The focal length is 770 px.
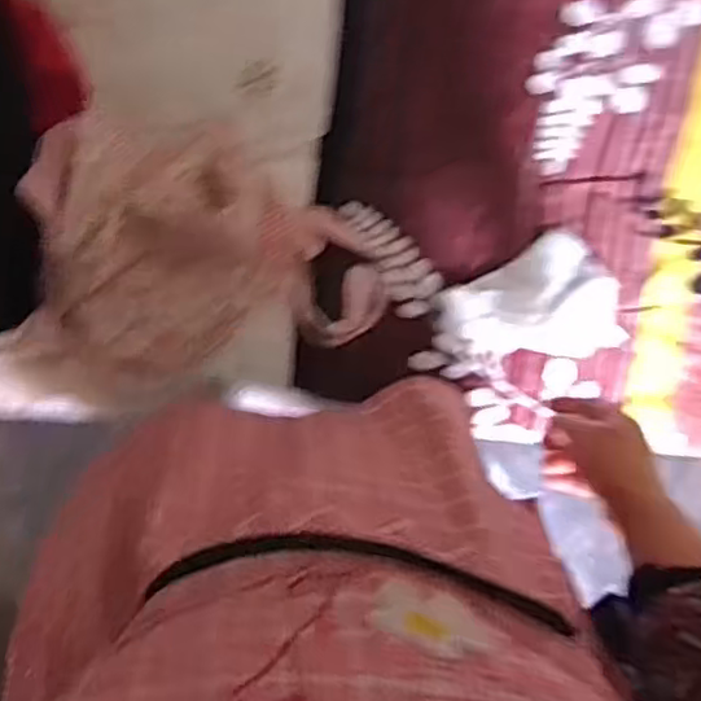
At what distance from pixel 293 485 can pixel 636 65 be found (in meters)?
0.472

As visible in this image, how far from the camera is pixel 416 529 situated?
46.3cm

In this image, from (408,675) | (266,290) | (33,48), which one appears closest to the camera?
(408,675)

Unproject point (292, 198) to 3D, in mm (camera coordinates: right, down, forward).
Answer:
(-58, -144, 704)

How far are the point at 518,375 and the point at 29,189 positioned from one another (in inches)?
19.52

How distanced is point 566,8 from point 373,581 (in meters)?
0.531

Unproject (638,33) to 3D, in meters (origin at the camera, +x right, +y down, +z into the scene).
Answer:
(0.240, -0.276, 0.679)

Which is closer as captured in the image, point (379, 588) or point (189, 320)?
point (379, 588)

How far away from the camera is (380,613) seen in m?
0.318

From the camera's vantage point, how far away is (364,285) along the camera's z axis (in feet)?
2.450

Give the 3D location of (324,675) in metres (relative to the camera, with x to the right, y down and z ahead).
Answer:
(-0.012, 0.105, 0.280)

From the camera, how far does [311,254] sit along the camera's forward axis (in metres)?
0.711

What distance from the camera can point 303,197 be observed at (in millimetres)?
709

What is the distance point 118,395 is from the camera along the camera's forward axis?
0.789 metres

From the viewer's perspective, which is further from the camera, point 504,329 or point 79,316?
point 504,329

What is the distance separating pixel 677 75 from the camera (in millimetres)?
695

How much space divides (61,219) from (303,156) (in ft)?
0.748

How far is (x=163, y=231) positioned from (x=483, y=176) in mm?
297

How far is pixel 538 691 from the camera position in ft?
0.986

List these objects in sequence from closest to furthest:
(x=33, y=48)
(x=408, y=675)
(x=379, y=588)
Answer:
(x=408, y=675), (x=379, y=588), (x=33, y=48)

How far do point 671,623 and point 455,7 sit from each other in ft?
1.628

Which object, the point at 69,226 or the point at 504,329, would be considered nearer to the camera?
the point at 69,226

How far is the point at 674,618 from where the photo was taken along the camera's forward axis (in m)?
0.500
